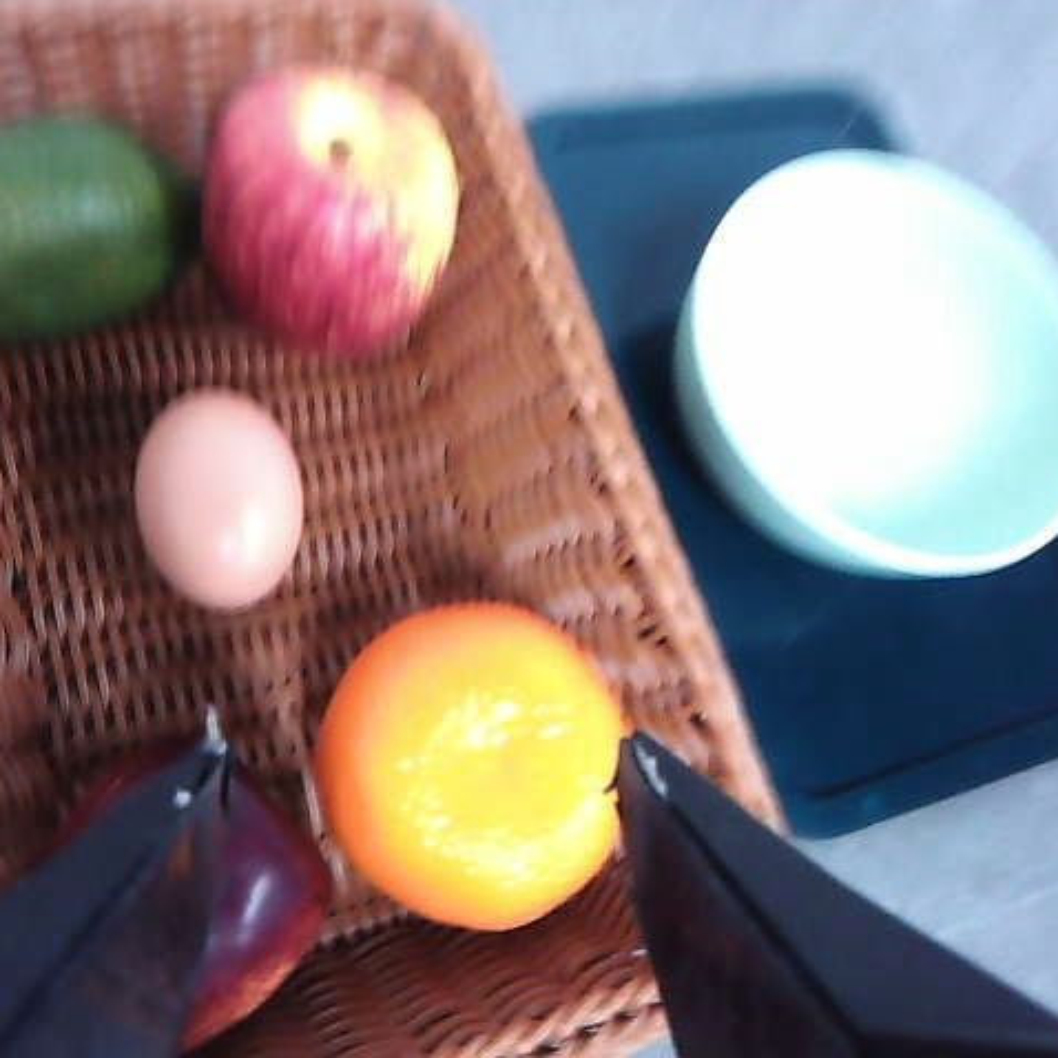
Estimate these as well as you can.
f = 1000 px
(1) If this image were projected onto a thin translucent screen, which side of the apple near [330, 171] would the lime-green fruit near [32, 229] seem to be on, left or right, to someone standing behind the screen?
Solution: right
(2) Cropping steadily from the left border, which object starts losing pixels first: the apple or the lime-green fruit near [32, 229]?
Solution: the lime-green fruit
